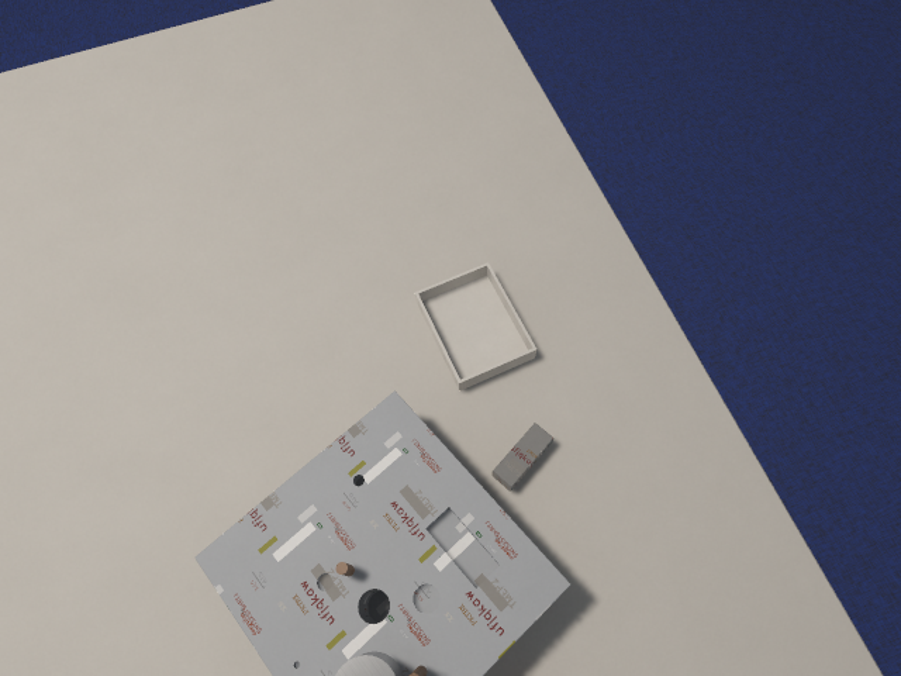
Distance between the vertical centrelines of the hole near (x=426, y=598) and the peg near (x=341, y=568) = 6.1 centimetres
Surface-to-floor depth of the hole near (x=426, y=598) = 0.5 centimetres
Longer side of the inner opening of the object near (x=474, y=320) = 10.0 centimetres
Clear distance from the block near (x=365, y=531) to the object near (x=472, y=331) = 5.4 centimetres
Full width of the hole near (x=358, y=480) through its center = 0.9 centimetres
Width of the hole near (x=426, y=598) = 2.0 centimetres
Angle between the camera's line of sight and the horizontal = 65°
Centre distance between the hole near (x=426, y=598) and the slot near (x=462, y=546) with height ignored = 4.4 centimetres
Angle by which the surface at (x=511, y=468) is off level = 0°
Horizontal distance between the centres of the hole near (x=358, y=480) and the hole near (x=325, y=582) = 7.6 centimetres
